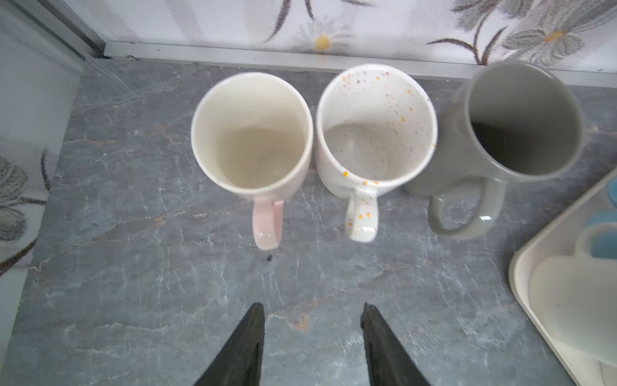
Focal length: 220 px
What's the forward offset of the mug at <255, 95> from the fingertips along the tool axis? 11.4 centimetres.
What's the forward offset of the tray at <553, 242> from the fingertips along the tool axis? 12.3 centimetres.
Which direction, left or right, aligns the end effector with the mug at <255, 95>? Left.
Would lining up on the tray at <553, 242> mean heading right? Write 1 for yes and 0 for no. 1
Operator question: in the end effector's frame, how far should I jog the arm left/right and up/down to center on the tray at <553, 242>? Right by 26.3 centimetres / down by 6.4 centimetres.
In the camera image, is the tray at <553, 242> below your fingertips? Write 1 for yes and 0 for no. 0.
